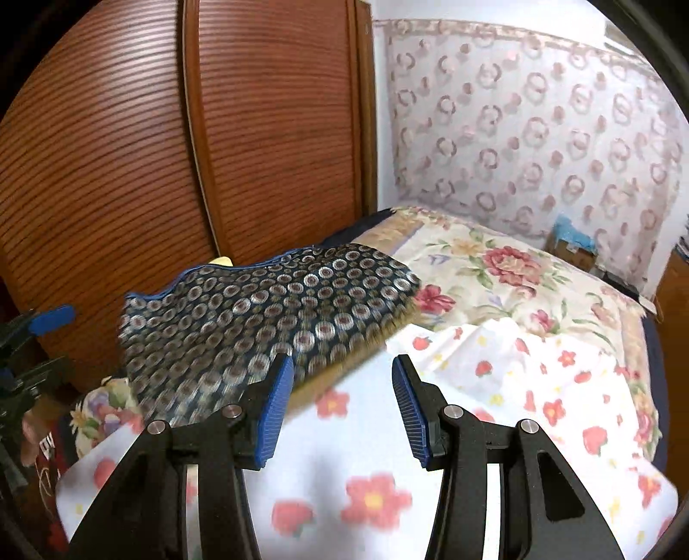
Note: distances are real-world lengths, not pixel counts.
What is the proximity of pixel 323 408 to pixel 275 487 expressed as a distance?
0.341 ft

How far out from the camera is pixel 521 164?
112.4 centimetres

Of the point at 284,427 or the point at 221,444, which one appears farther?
the point at 284,427

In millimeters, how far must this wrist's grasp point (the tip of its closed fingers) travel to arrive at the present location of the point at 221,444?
79

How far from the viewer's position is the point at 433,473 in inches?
7.96

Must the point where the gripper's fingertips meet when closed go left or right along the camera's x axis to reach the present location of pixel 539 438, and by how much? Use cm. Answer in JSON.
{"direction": "right", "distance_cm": 5.7}

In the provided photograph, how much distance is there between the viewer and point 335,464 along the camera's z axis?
0.721 ft

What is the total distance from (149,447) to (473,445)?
0.09m

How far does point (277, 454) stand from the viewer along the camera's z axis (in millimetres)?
227

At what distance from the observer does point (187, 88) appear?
0.44 metres

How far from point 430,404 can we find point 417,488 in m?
0.19

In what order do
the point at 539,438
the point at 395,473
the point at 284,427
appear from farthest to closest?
1. the point at 284,427
2. the point at 395,473
3. the point at 539,438

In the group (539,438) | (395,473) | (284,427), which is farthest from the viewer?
(284,427)

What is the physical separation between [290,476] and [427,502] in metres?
0.13

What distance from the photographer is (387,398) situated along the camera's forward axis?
0.912 ft

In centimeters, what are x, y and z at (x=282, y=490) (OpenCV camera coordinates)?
(-6.0, 18.8, 19.6)

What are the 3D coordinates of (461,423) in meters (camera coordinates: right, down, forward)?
(0.035, 0.039, 0.067)

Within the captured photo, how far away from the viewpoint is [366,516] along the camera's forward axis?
0.17 metres

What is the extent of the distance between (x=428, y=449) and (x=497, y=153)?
63.40 inches

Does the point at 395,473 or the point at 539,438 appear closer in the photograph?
the point at 539,438

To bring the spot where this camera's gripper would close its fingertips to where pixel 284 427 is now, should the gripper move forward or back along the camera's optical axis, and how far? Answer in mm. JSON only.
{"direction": "forward", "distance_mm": 125}

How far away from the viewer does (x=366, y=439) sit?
0.788 ft

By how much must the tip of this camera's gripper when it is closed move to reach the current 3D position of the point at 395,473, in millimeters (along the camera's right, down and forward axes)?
(46, 135, 79)

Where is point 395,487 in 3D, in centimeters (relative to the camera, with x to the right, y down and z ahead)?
(4.7, 18.1, 19.6)

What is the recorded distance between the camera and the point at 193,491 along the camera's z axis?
17.9cm

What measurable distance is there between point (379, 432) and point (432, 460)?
8.20 inches
